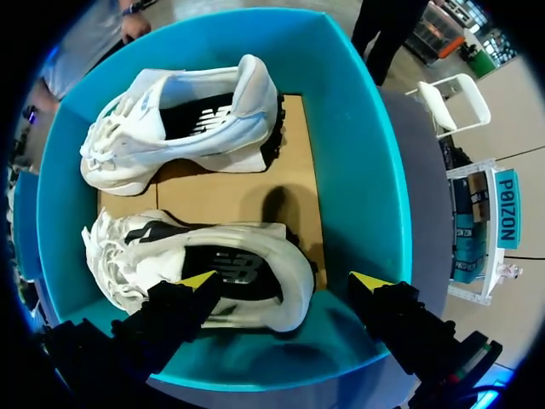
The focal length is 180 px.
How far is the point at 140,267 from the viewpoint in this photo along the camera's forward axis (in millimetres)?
104

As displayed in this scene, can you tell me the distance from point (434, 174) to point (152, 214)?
46.8 centimetres

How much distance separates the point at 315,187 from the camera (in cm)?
21.8

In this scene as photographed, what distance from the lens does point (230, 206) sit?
20.4 cm

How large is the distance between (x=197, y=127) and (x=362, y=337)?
0.817 feet

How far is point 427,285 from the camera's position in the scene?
0.794 ft

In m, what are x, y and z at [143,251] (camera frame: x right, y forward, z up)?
(-0.110, 0.105, -0.033)

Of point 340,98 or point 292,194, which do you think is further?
point 292,194

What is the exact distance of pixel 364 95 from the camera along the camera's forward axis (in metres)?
0.093

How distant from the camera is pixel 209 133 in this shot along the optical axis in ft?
0.383

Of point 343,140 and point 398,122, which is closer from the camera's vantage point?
point 343,140

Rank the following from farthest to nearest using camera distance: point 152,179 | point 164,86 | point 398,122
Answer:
point 398,122 > point 152,179 > point 164,86

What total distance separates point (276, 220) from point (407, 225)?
0.148 metres

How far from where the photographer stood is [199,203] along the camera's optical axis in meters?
0.199

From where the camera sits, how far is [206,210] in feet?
0.656

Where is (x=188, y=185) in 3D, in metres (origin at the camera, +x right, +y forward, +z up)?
(-0.119, 0.198, 0.030)

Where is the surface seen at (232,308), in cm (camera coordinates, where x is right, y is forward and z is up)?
(-4.4, 13.3, -8.4)

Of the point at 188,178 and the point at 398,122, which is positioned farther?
the point at 398,122

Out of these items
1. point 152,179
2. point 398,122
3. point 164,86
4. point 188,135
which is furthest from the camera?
point 398,122

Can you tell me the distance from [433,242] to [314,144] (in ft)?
0.930

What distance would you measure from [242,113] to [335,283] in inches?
7.53

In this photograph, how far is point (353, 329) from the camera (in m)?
0.114

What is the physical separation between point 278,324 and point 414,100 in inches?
18.61
